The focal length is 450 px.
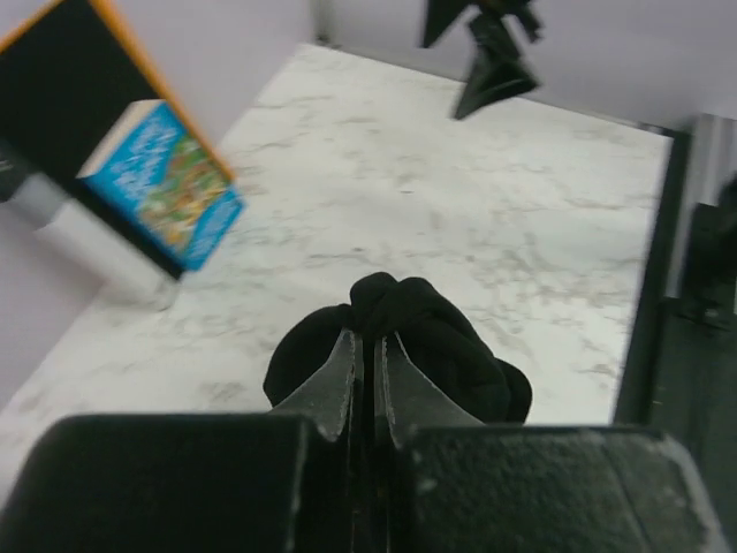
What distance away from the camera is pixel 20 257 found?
20.82 inches

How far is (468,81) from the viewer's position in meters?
0.376

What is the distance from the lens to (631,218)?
0.672 m

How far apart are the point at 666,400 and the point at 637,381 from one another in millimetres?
36

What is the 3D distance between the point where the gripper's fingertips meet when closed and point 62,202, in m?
0.491

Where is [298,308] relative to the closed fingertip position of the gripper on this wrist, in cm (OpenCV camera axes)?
(-10.4, 2.3, 47.4)

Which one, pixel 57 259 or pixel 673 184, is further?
pixel 673 184

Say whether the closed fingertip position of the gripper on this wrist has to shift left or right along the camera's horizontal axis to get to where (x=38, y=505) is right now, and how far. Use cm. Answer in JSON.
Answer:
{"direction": "left", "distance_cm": 2.1}

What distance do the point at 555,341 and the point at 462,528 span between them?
60.5 cm

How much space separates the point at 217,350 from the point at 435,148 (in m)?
0.470

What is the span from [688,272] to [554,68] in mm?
431

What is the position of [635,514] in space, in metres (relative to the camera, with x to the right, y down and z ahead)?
(0.017, 0.016, 0.030)

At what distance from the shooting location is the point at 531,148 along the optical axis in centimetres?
74.6

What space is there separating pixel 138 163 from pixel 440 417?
0.579 metres

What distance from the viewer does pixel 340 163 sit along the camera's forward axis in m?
0.748

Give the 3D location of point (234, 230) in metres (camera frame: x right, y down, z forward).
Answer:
(-0.216, -0.072, 0.690)

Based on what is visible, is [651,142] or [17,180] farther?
[651,142]

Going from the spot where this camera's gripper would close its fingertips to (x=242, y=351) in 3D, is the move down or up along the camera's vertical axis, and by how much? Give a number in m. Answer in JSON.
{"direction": "down", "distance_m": 0.079}

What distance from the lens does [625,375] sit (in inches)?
22.10

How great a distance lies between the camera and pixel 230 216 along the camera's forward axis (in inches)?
26.95

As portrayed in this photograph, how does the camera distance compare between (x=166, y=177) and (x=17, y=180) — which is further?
(x=166, y=177)

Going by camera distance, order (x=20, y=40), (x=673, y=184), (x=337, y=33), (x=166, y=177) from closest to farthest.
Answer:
1. (x=20, y=40)
2. (x=166, y=177)
3. (x=673, y=184)
4. (x=337, y=33)

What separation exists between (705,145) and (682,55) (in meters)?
0.148

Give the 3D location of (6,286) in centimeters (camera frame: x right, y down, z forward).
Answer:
(-43.4, 1.0, 52.5)

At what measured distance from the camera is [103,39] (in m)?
0.517

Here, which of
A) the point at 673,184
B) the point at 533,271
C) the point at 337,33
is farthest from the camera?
the point at 337,33

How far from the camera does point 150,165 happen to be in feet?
1.832
